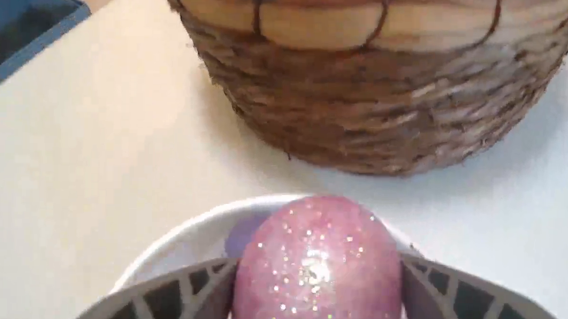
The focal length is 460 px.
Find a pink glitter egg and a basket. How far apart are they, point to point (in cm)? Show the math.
Pink glitter egg: pixel (318, 278), depth ≈ 11.1 cm
Basket: pixel (365, 64), depth ≈ 16.8 cm
Difference across the image ≈ 6.2 cm
Depth difference = 16.8 - 11.1 = 5.7 cm
Straight-line distance = √(difference across the image² + depth difference²) = √(6.2² + 5.7²) = 8.4 cm
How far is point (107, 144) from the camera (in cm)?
27.7
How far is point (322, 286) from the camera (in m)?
0.110
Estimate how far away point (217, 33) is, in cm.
18.5
